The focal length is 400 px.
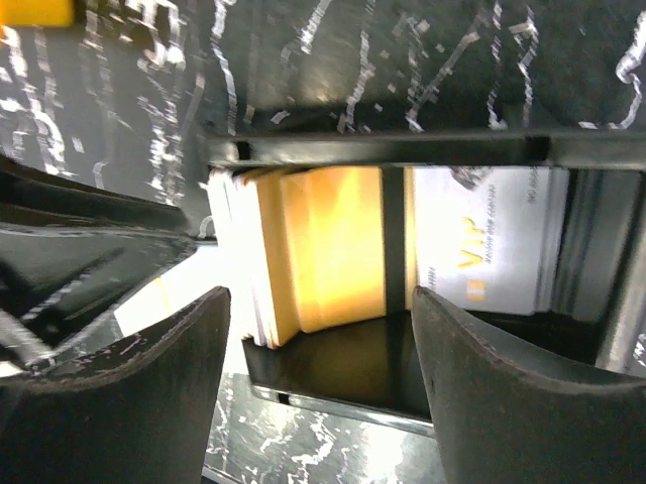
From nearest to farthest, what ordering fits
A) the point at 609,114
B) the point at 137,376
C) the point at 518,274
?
the point at 137,376
the point at 609,114
the point at 518,274

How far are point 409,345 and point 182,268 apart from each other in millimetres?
167

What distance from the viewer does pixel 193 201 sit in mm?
252

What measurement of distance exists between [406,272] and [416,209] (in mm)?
35

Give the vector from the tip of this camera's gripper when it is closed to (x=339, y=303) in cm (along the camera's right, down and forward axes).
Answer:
(0.8, 1.1, 6.1)

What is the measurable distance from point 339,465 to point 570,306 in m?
0.219

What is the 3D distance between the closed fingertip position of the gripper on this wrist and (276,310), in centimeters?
4.7

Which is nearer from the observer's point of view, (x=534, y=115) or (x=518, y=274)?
(x=534, y=115)

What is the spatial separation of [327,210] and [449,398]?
11.2cm

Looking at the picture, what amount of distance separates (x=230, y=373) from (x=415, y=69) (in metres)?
0.253

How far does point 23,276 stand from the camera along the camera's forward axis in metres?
0.165

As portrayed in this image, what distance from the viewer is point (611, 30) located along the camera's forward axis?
14.7 centimetres

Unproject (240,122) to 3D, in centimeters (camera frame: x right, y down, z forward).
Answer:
(-4.8, -6.8, 21.8)

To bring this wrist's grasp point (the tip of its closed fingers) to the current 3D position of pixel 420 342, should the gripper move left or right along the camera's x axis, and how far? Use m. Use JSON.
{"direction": "right", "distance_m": 0.033}

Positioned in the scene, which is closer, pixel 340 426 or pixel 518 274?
pixel 518 274

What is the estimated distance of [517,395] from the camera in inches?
2.66

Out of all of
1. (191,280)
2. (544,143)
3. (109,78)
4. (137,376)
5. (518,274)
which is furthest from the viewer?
(191,280)

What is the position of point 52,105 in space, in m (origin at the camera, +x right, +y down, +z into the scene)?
(-0.184, -0.094, 0.262)

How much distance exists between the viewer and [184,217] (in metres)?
0.223

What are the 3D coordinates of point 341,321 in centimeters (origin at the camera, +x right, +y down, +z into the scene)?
(0.8, 4.0, 21.4)

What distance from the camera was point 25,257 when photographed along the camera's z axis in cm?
16.2

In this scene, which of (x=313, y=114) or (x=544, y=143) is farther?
(x=313, y=114)

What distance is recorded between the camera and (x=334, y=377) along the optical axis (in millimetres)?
181

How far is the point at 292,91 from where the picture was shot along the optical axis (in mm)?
200

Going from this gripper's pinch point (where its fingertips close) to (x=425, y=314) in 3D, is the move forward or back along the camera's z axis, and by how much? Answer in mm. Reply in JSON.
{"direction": "back", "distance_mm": 22}

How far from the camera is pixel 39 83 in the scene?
258 millimetres

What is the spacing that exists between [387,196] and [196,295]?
6.38 inches
